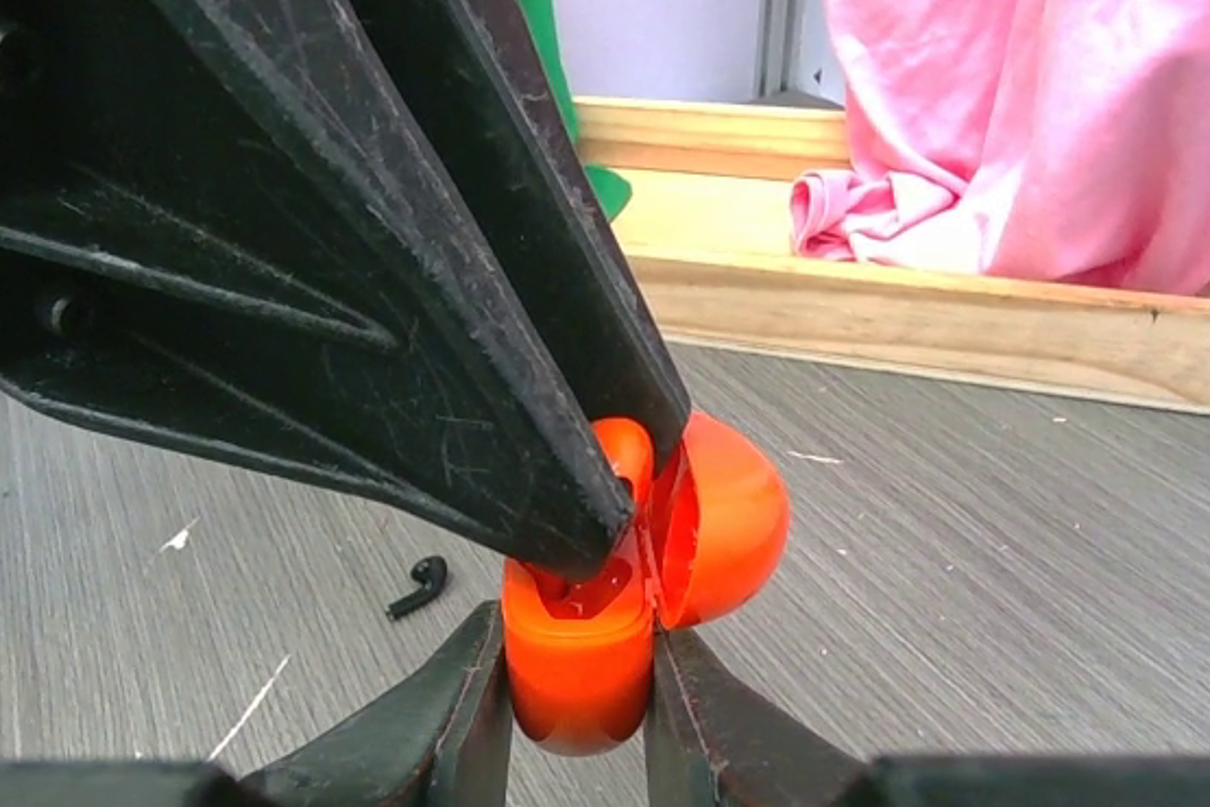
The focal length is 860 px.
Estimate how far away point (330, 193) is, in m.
0.08
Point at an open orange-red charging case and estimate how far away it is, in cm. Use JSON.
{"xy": [583, 675], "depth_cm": 10.9}
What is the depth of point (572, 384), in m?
0.12
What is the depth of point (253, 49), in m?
0.07
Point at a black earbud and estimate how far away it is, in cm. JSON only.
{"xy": [428, 585], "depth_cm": 34.6}
